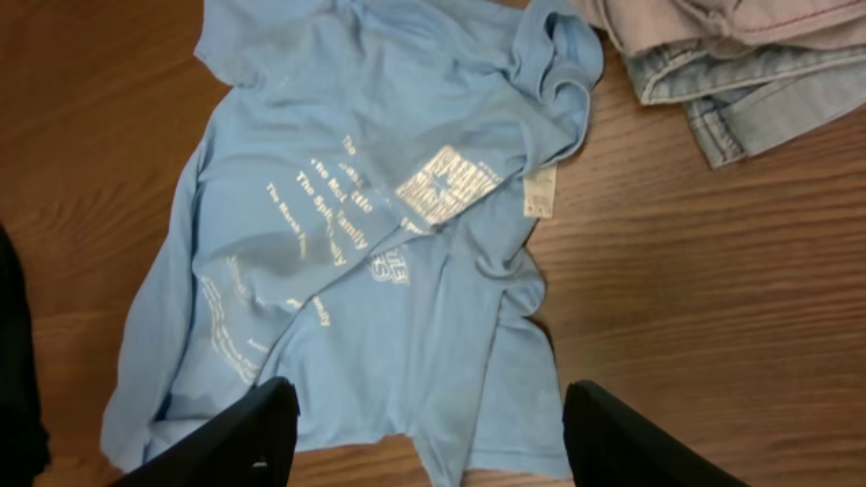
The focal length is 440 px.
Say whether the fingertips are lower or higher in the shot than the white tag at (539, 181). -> lower
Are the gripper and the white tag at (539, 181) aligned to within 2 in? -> no
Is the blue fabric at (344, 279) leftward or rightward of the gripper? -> left
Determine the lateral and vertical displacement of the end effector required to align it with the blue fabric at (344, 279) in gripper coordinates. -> left by 2.9 in; down by 4.4 in
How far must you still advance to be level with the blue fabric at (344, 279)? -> 9.9 in
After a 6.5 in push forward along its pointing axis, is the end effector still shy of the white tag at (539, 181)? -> yes
